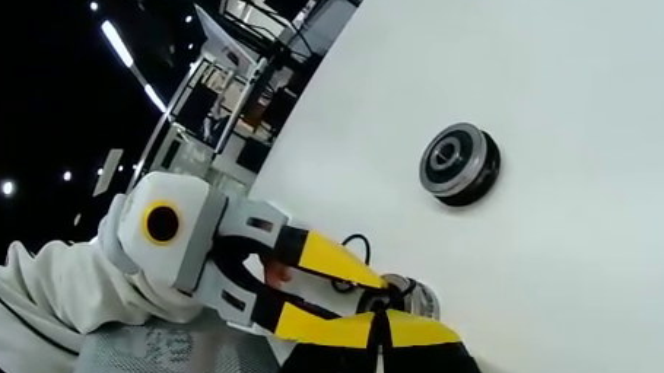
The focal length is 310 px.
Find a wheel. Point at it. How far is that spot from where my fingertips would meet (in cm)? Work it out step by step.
Where the fingertips would meet: at (379, 307), depth ≈ 12.5 cm
Wheel: at (460, 163), depth ≈ 14.3 cm
Forward = object depth − fingertip depth = 14.3 − 12.5 = 1.8 cm
Right of the fingertips ≈ 3.9 cm
Down from the fingertips ≈ -6.3 cm
Straight-line distance = √(forward² + right² + down²) = √(1.8² + 3.9² + (-6.3)²) = 7.6 cm
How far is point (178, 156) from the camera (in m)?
4.659
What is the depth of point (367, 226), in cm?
21.2
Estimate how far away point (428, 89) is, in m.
0.240
